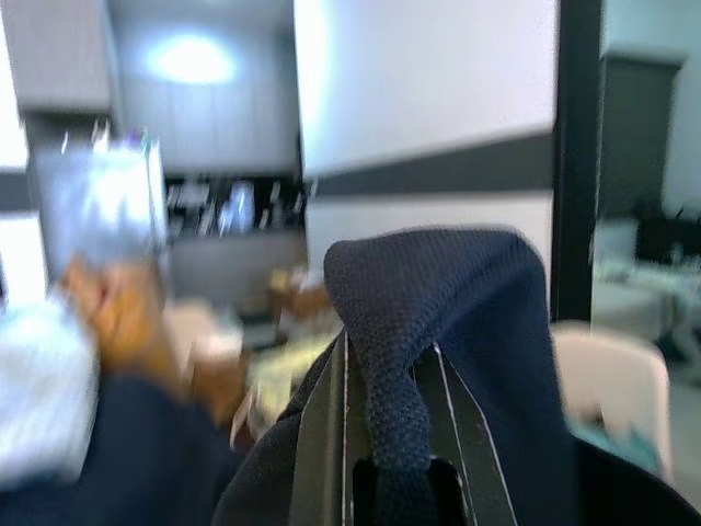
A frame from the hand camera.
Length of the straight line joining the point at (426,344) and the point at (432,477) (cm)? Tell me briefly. It comes to 2.0 cm.
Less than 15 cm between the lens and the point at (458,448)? Yes.
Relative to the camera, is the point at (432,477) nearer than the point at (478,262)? Yes.
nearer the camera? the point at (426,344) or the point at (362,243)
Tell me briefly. The point at (426,344) is closer to the camera.
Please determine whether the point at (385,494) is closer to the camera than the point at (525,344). Yes.
